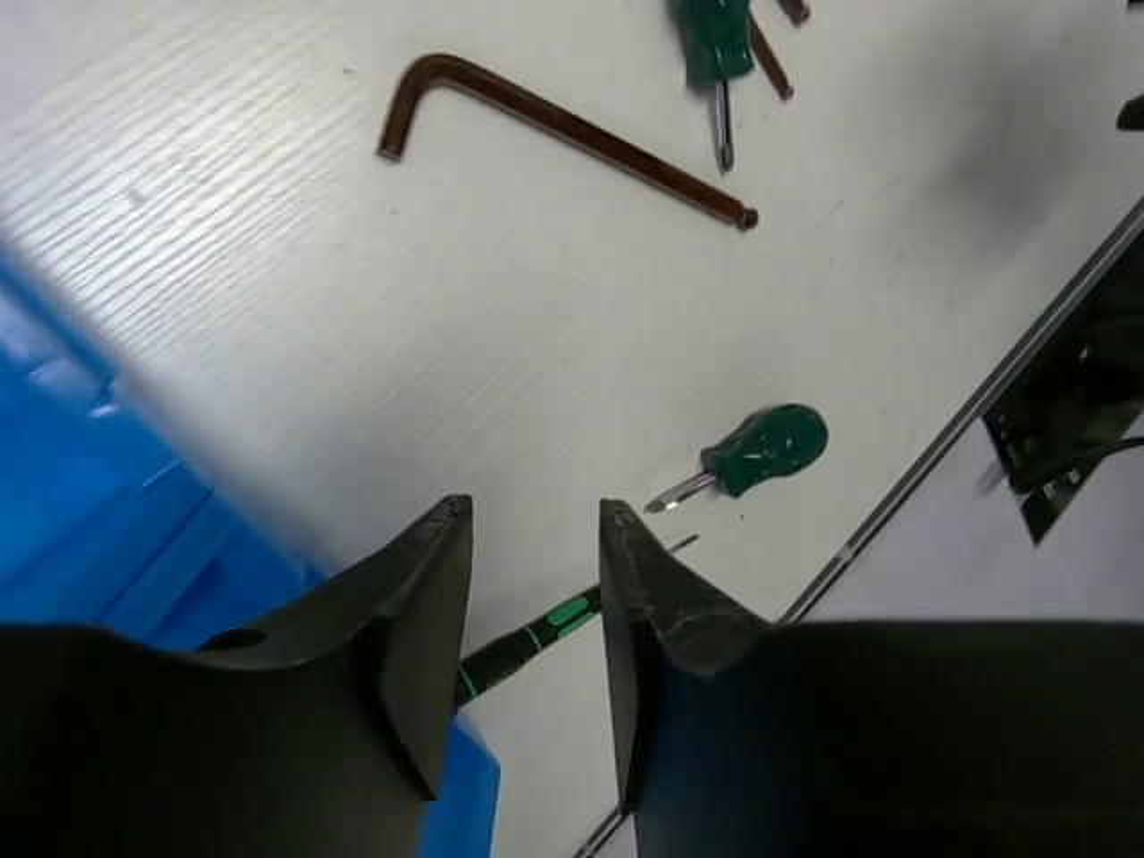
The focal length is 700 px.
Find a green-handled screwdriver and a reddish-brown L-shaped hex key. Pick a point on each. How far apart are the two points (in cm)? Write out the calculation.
Green-handled screwdriver: at (776, 442), depth ≈ 34.1 cm
Reddish-brown L-shaped hex key: at (438, 70), depth ≈ 27.2 cm
Difference across the image ≈ 21.1 cm
Depth difference = 34.1 − 27.2 = 6.9 cm
Distance = √(difference across the image² + depth difference²) = √(21.1² + 6.9²) = 22.2 cm
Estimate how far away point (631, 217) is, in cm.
32.0
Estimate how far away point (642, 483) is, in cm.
34.4
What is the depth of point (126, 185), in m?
0.242
